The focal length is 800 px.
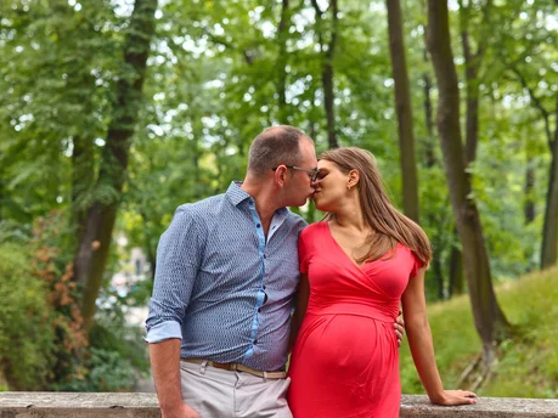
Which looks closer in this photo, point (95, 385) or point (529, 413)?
point (529, 413)

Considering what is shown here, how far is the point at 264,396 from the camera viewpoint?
303 centimetres

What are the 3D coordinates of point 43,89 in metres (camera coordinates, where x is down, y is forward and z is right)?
(-1.92, 12.75, -3.78)

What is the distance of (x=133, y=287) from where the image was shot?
52.5ft

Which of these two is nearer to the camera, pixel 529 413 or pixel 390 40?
pixel 529 413

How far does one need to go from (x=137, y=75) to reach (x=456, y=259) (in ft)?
44.1

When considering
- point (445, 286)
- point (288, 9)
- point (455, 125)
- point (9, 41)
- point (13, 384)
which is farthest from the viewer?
point (445, 286)

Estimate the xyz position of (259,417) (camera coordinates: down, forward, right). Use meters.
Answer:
(0.79, 3.02, -0.07)

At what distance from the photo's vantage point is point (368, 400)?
10.2 feet

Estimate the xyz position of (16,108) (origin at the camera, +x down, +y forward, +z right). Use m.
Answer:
(-1.63, 12.90, -4.26)

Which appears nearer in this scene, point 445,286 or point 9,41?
point 9,41

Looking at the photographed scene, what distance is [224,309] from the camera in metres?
3.03

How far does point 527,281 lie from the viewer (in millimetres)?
13441

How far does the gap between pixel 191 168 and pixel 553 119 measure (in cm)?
997

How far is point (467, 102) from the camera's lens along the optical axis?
20182 millimetres

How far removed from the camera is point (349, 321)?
10.3 ft

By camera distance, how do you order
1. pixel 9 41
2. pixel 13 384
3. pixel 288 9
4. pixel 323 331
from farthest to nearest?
pixel 288 9
pixel 9 41
pixel 13 384
pixel 323 331

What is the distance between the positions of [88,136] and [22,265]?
235cm

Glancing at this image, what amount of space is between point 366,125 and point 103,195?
31.9 ft

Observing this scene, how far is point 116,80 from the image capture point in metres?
13.5

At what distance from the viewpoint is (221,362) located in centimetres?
302

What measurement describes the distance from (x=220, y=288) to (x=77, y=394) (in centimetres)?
117

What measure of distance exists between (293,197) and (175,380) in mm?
847
